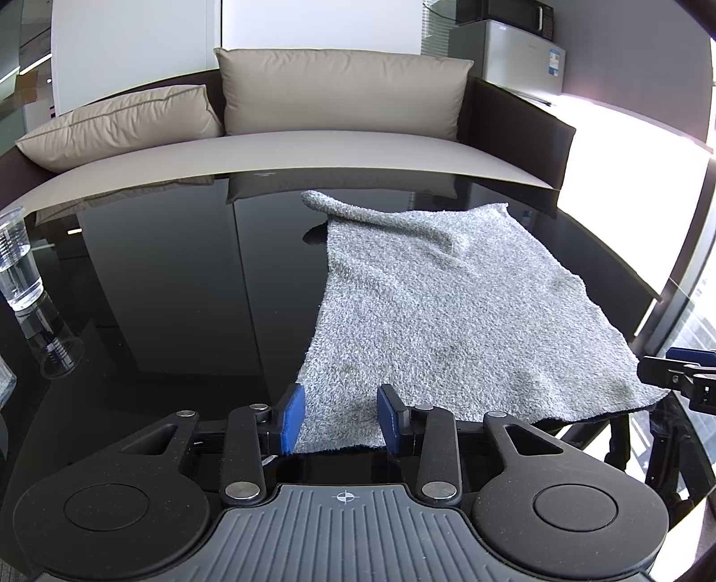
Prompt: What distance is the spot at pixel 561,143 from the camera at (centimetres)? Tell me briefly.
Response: Roughly 70.4cm from the viewpoint.

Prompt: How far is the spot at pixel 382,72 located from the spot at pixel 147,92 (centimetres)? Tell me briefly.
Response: About 87.8cm apart.

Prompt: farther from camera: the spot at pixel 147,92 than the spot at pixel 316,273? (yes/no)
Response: Yes.

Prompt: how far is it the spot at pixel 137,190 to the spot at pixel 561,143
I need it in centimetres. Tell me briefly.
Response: Best guess: 105.3cm.

